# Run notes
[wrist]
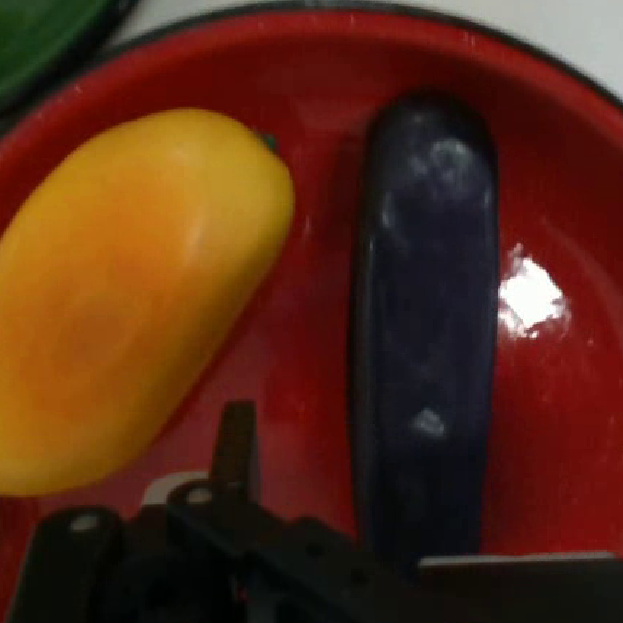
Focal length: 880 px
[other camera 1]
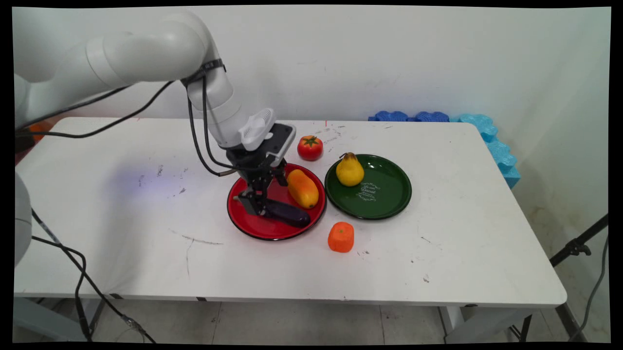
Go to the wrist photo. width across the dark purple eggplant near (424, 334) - 3.6 centimetres
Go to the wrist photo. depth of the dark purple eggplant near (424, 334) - 21.9 centimetres
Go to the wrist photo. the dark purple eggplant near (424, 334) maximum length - 11.7 centimetres
